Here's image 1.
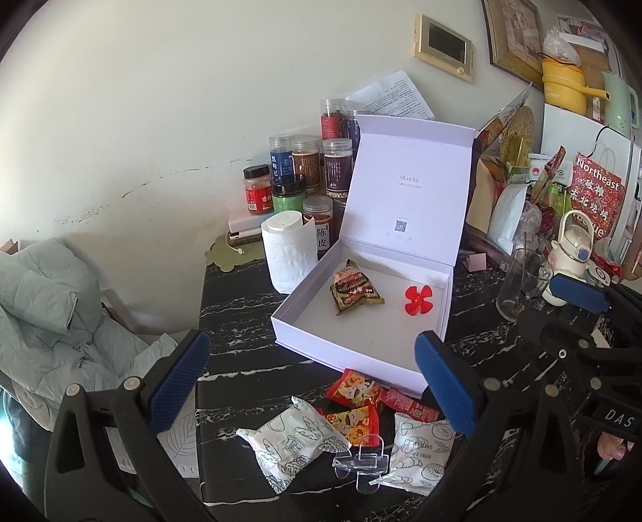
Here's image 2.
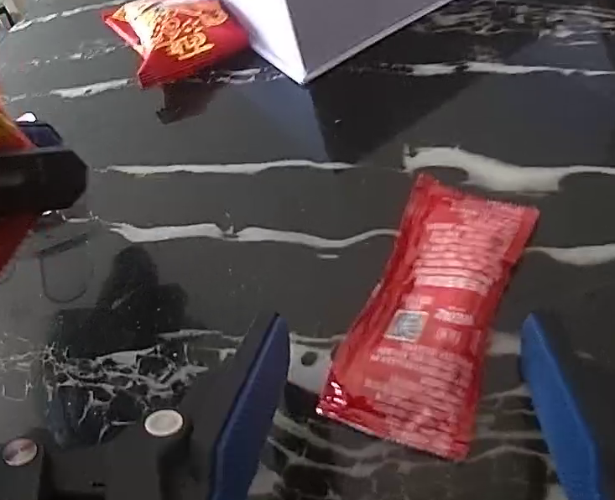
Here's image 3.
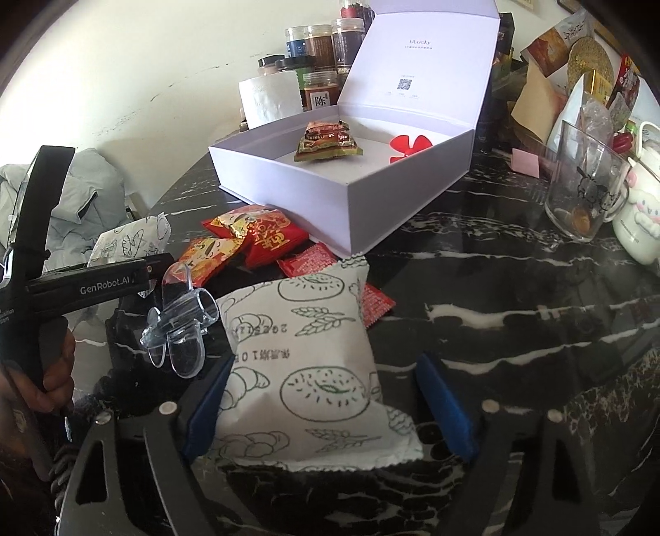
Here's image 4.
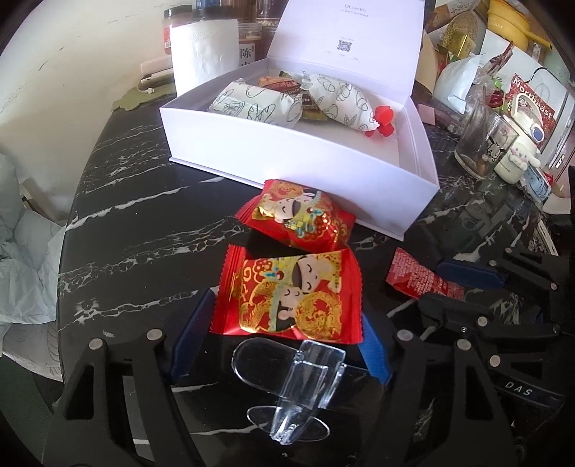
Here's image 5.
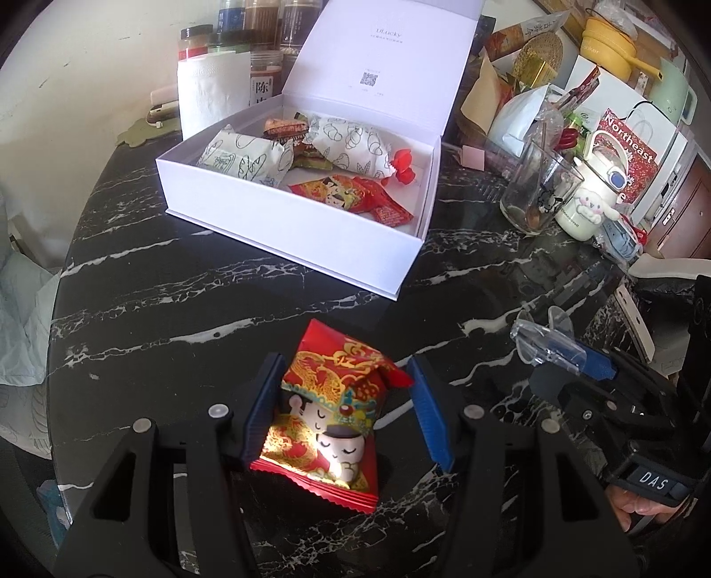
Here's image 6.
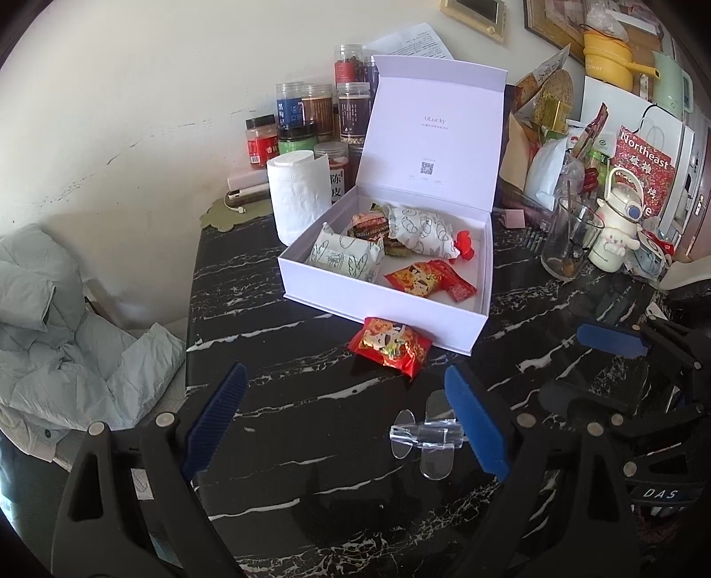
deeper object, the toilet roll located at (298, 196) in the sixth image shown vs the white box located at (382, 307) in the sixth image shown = toilet roll
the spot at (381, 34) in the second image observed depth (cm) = 20.6
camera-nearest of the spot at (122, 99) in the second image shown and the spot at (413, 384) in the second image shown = spot at (413, 384) in the second image shown
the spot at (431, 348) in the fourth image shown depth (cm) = 6.2
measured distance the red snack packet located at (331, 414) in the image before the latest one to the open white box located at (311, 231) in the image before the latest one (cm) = 12.0
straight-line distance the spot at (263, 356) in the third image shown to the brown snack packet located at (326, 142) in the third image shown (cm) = 26.6
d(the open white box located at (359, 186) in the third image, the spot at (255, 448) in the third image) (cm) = 13.8
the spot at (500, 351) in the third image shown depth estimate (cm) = 11.7
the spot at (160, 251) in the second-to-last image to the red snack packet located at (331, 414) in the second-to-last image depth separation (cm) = 9.9
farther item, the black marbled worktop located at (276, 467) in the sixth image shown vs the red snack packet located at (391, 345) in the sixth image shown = red snack packet
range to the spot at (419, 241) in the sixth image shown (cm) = 35.4
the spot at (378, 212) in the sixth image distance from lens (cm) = 39.2
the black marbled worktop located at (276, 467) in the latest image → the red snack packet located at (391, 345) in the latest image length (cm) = 15.0
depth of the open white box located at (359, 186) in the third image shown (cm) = 13.6
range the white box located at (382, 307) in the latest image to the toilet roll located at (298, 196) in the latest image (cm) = 19.3
